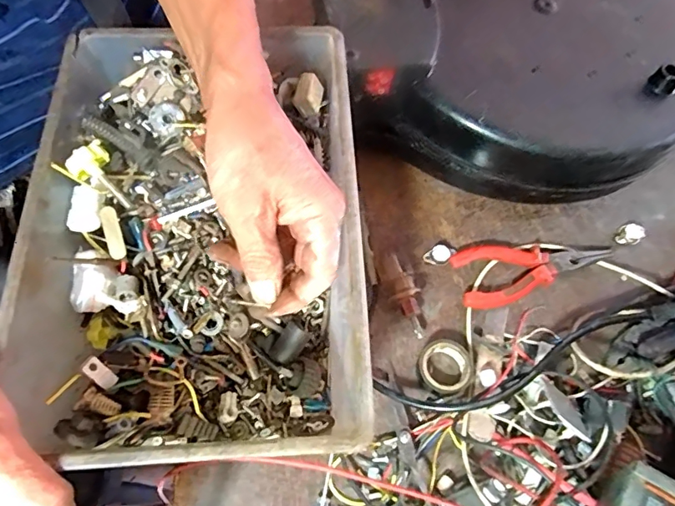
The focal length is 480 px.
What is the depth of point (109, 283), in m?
0.299
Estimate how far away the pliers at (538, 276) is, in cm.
43.3
